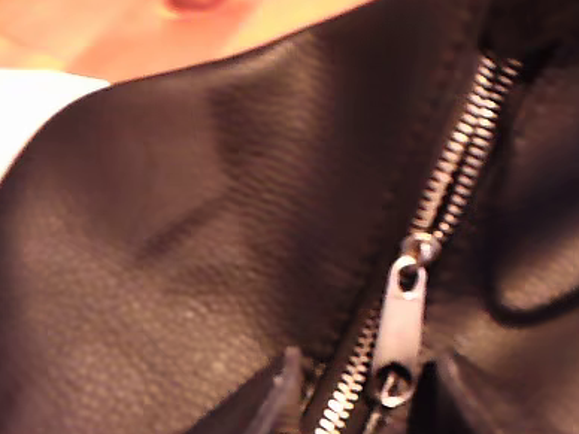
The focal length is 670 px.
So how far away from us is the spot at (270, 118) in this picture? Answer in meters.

Looks like 0.14 meters.

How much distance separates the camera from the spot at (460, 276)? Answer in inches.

It's roughly 5 inches from the lens.

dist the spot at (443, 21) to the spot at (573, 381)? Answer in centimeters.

~8 centimeters

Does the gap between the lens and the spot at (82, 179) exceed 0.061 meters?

yes

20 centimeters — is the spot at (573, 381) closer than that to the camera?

yes

